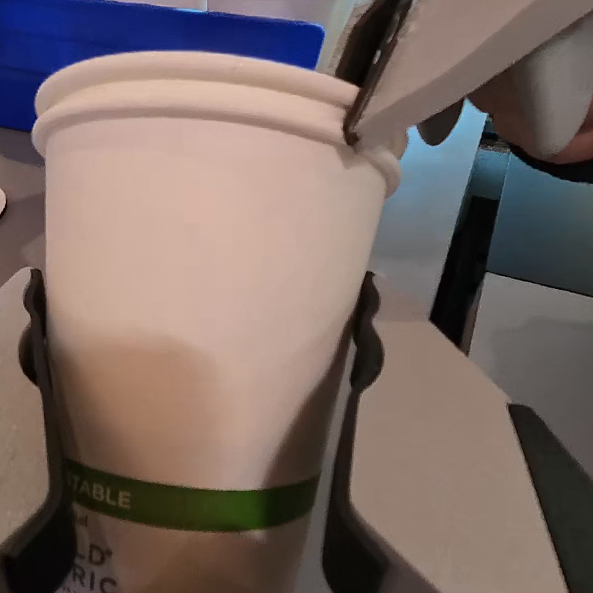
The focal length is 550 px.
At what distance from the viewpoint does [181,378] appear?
0.102 meters

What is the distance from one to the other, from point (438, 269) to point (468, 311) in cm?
2.9

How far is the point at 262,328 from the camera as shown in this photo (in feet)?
0.341

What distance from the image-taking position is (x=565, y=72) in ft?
0.432

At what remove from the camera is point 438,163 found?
0.387 meters

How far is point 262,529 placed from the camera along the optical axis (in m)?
0.114

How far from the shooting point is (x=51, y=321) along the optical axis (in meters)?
0.110

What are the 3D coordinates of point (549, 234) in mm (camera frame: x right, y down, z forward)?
(135, -33, 337)

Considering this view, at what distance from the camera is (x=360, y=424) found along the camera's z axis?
8.7 centimetres

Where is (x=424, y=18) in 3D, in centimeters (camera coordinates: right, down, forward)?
(2.0, -4.7, 10.2)

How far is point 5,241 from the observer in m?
0.308

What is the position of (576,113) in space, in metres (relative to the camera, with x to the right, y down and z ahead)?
(0.063, -0.042, 0.144)

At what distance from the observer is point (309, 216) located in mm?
104
